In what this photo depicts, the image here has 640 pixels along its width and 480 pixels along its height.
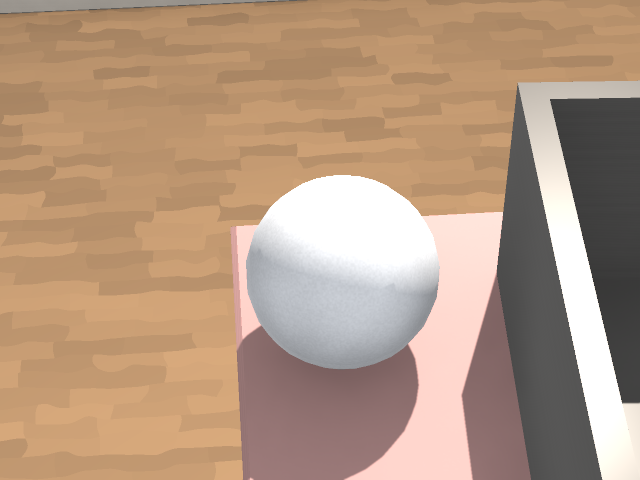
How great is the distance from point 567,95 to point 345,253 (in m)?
0.079

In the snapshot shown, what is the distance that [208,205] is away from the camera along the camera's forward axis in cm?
169.2

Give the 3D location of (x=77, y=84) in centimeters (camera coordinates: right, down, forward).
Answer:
(-31.5, -20.2, 187.1)

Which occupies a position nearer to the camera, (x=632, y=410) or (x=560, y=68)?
(x=632, y=410)

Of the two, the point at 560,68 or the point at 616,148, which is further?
the point at 560,68

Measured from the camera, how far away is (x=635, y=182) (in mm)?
428

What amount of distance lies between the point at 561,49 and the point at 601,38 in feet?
0.206

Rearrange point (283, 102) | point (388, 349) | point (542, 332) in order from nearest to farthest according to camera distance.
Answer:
point (542, 332)
point (388, 349)
point (283, 102)

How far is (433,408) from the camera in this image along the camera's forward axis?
16.55 inches

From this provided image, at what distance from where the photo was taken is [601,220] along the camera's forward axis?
438 mm

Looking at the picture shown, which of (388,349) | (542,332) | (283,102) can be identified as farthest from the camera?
(283,102)

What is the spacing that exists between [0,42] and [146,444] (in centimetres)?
74.5

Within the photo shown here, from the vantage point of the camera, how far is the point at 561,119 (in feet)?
1.351

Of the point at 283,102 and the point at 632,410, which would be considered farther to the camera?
the point at 283,102

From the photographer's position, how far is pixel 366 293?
0.395 m

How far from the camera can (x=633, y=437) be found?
1.339 feet

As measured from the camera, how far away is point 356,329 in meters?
0.398

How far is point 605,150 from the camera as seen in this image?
420 mm

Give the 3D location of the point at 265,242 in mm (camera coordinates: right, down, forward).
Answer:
(-15, 1, 406)

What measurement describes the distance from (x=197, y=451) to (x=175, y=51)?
69.0 cm

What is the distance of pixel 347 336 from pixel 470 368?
0.051m

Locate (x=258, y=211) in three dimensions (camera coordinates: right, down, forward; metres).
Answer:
(-0.072, -0.033, 1.684)
